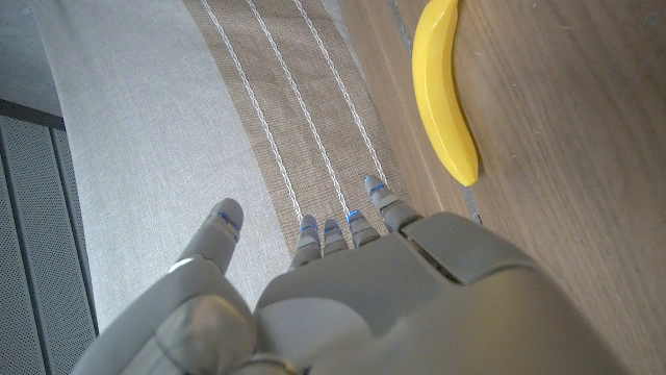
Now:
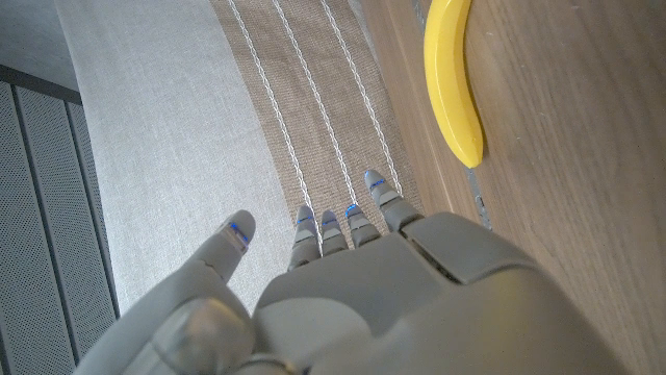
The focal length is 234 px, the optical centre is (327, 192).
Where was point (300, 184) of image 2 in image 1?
[293, 204]
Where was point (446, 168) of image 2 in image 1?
[441, 184]
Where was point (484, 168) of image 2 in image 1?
[480, 186]
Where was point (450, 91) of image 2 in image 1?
[441, 110]
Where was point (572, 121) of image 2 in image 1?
[571, 140]
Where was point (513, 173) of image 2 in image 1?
[511, 191]
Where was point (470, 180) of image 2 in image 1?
[467, 198]
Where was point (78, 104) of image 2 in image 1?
[63, 131]
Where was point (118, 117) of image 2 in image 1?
[103, 143]
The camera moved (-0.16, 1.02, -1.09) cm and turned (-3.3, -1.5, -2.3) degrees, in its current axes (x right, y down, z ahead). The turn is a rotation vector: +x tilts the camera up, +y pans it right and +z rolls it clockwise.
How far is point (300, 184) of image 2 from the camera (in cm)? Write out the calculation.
Same point in image 1: (293, 204)
Lens distortion: small
Without the rotation = (293, 204) rotated by (3.3, 1.5, 2.3) degrees = (299, 189)
Parallax in y = 189 - 184 = 5 px, too small to triangulate
Estimated depth ≈ 57.2 cm
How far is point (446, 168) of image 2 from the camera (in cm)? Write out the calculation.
Same point in image 1: (441, 184)
Lens distortion: small
Without the rotation = (441, 184) rotated by (3.3, 1.5, 2.3) degrees = (450, 175)
Parallax in y = 175 - 168 = 7 px, too small to triangulate
Estimated depth ≈ 35.7 cm
